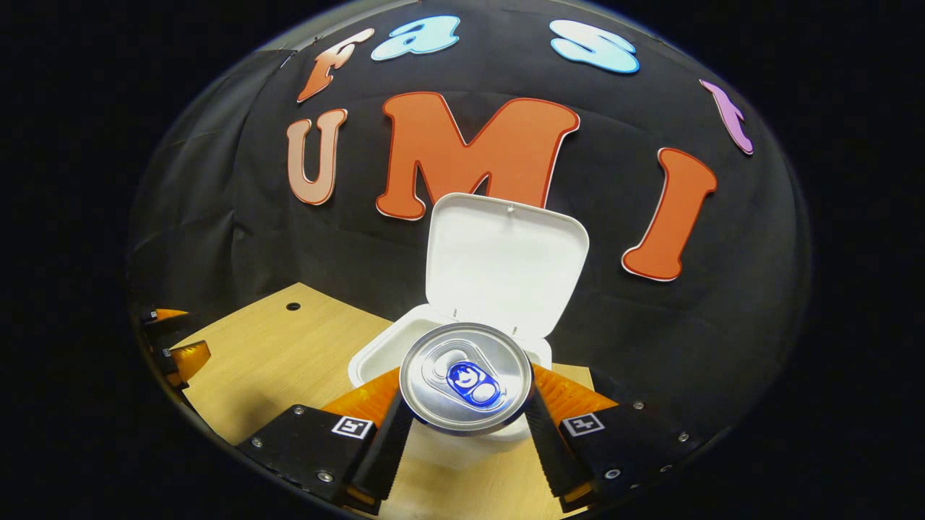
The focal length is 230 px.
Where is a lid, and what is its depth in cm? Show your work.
Pixel: (506, 246)
Opposite edges: (427, 247), (575, 284)
Span in pixels = sqrt((575 - 427)^2 + (284 - 247)^2) = 153 px
Real span: about 19.7 cm
Depth = focal length * real span / span in pixels = 230 * 19.7 / 153 = 29.6 cm
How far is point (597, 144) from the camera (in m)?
0.275
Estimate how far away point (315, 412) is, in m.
0.064
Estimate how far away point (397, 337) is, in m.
0.272
